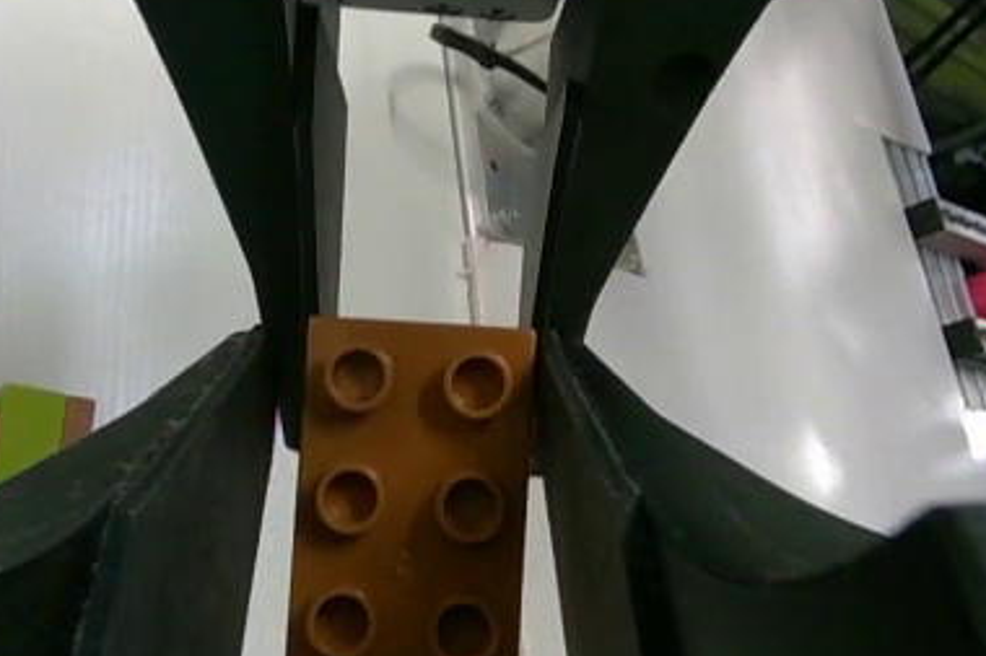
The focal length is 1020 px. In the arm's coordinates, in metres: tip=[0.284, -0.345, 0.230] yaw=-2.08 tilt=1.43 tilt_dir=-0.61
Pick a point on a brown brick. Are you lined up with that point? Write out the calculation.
Brown brick: at (406, 556)
Where the gripper would land if lowered straight down: (402, 358)
Error right in the image ≈ 0.002 m
Error up in the image ≈ -0.029 m
Image right, in the arm's axes = (cos(yaw), sin(yaw)) = (cos(-2.08), sin(-2.08)) = (-0.487, -0.873)
Image up, in the arm's axes = (-sin(yaw), cos(yaw)) = (0.873, -0.487)
Move = error right × image right + error up × image up = 0.002 × (-0.487, -0.873) + (-0.029) × (0.873, -0.487) = (-0.026, 0.012) m
Target = tip + move = (0.284, -0.345) + (-0.026, 0.012) = (0.258, -0.333) m
Length of the move = √((-0.026)² + 0.012²) = 0.029 m
Lined up (within 0.02 m)? 0.029 ≥ 0.02, so no
